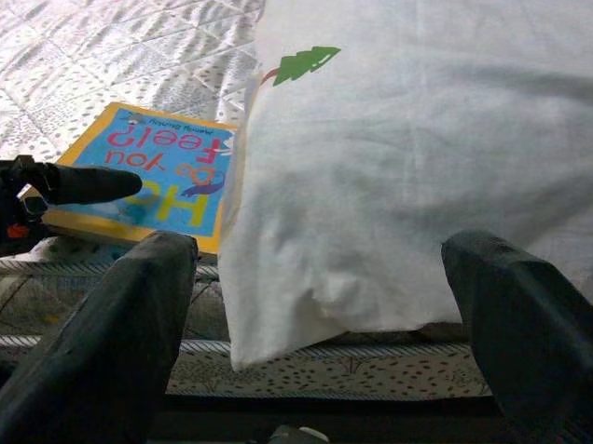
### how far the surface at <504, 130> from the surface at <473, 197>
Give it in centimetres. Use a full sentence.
The surface at <473, 197> lies at a distance from the surface at <504, 130> of about 3.8 cm.

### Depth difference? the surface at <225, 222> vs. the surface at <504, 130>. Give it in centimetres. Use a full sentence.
Taking the surface at <504, 130> as the reference, the surface at <225, 222> is farther away by 6.6 cm.

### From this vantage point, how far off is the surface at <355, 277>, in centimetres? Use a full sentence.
The range from the camera to the surface at <355, 277> is 23.5 cm.

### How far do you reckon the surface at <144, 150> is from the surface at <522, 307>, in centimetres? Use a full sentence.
Taking depth into account, the surface at <144, 150> and the surface at <522, 307> are 36.2 cm apart.

